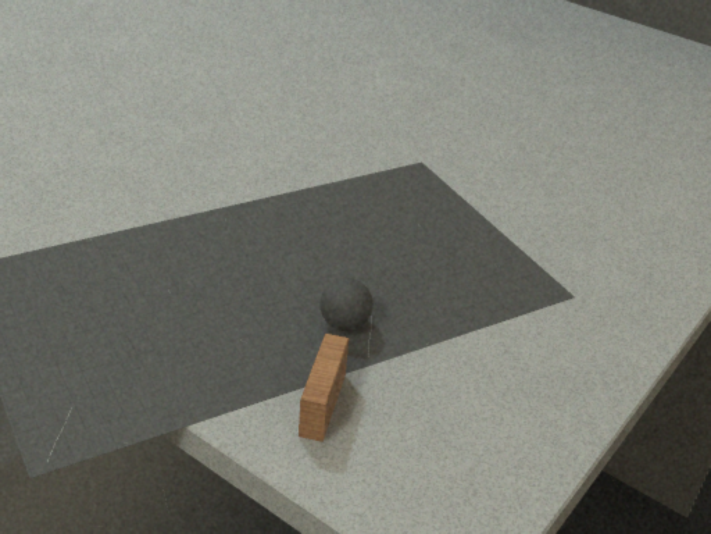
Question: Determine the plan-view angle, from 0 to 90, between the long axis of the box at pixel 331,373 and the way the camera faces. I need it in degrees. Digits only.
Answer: 9

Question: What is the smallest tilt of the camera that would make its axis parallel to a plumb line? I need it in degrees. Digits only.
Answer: 53

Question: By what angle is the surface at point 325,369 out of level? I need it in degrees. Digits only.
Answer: 0

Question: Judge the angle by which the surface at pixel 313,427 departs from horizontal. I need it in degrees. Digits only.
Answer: 90

